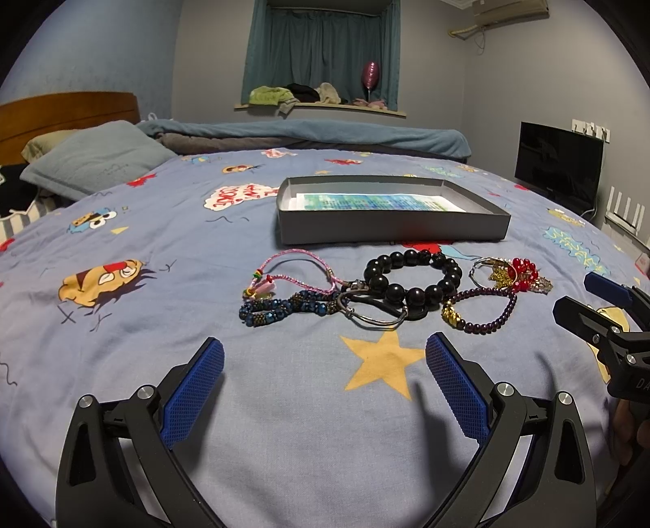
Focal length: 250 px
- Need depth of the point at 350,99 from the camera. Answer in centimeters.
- 242.2 centimeters
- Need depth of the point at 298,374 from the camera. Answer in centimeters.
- 12.1 centimeters
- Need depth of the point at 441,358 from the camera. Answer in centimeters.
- 9.3 centimeters
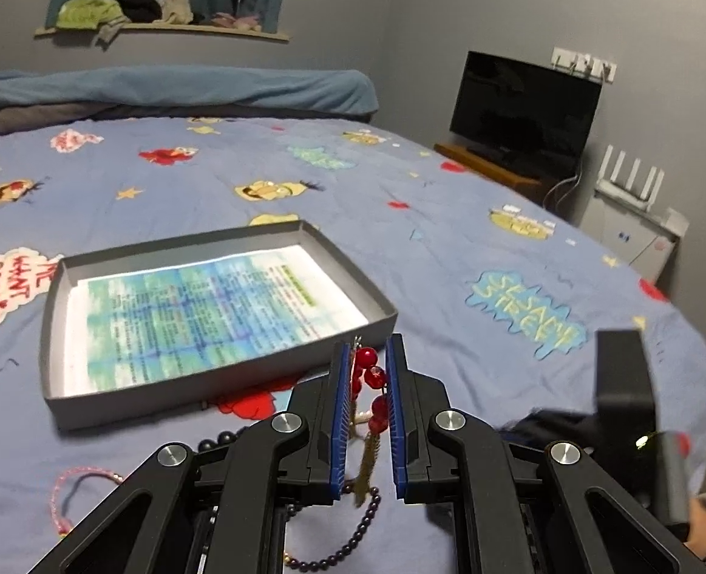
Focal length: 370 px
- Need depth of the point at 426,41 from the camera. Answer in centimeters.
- 192.8 centimeters
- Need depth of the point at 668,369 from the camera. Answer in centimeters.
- 37.8 centimeters
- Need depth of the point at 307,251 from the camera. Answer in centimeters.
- 44.7 centimeters
